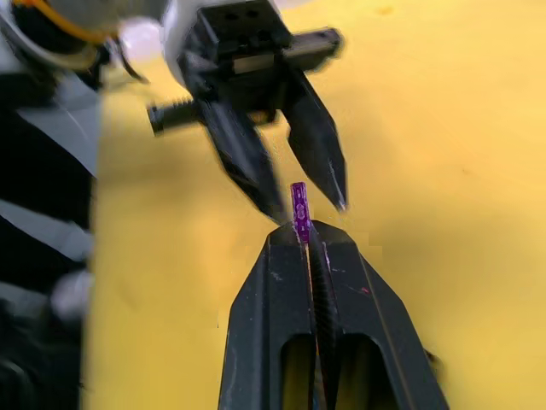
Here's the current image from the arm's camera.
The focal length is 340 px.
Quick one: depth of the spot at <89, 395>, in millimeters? about 213 millimeters
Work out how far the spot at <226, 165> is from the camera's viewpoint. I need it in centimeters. about 14.6 centimeters
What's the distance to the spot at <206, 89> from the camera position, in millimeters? about 153 millimeters
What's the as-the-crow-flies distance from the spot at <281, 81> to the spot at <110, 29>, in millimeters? about 139 millimeters
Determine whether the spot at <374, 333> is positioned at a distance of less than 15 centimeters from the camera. yep
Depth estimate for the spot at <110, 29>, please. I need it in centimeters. about 22.5 centimeters
